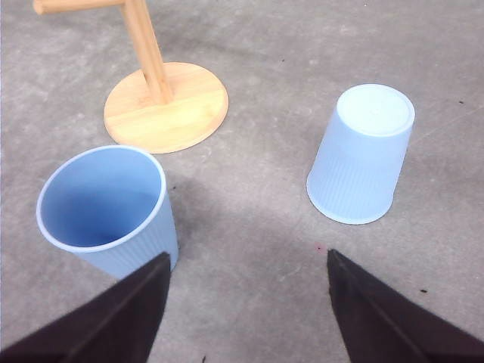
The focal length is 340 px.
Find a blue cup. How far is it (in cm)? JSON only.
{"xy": [104, 208], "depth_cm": 28.2}
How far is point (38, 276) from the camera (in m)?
0.308
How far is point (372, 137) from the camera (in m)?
0.247
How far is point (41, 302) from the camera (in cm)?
29.5
